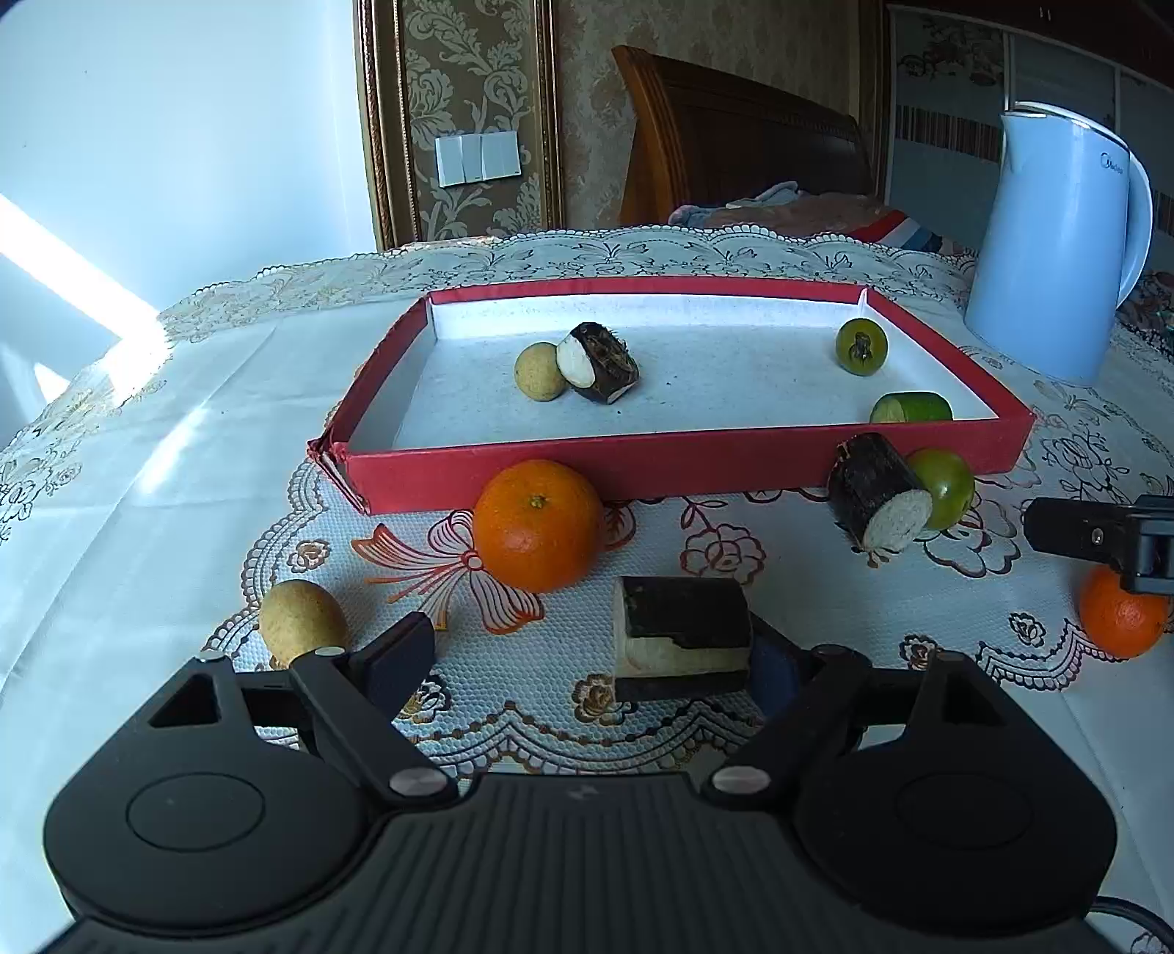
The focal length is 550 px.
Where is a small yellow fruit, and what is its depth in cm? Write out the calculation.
Pixel: (540, 379)
Edges: (529, 345), (547, 401)
Apparent span = sqrt((547 - 529)**2 + (401 - 345)**2) = 59 px
True span ~ 3.0 cm
Distance = focal length * true span / apparent span = 550 * 3.0 / 59 = 28.0 cm
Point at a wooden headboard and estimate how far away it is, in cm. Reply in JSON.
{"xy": [715, 137], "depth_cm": 117.3}
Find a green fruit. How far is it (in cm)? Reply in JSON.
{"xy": [943, 472], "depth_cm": 18.4}
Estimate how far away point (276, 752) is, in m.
0.060
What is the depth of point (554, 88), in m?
0.866
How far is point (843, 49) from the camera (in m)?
1.746
